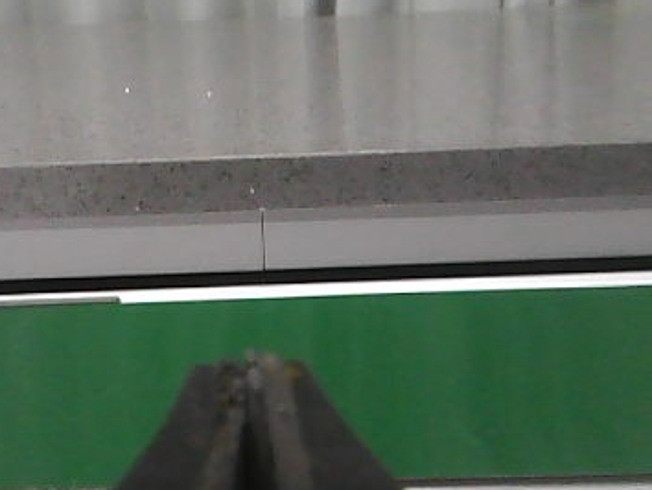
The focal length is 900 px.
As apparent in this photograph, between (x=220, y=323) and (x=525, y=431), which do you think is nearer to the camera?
(x=525, y=431)

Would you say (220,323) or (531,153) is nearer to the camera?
(220,323)

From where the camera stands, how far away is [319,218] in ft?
2.05

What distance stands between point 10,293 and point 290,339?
29.9 centimetres

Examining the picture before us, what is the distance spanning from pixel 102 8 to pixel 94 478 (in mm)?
853

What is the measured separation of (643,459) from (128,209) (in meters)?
0.38

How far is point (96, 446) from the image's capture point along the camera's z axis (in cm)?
34.1

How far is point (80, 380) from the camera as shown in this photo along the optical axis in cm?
38.6

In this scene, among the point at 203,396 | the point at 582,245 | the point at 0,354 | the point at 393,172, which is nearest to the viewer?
the point at 203,396

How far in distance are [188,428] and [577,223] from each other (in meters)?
0.58

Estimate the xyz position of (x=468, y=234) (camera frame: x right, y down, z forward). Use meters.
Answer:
(0.099, -0.007, 0.642)

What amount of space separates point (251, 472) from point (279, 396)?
11 mm

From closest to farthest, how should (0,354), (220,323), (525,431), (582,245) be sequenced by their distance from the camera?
(525,431), (0,354), (220,323), (582,245)

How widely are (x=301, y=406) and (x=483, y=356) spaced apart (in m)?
0.31

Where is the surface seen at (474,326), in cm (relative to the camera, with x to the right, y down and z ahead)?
(6.9, 3.8, 43.2)

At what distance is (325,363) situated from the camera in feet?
1.31

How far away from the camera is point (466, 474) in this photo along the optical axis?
1.072 feet

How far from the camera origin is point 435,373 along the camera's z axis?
1.289ft

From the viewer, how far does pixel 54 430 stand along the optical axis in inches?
13.80

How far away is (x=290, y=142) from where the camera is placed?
62.5cm

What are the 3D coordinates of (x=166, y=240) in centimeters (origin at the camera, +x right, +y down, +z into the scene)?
(-11.1, -0.3, 62.3)

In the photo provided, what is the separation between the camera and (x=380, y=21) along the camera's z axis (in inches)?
43.31
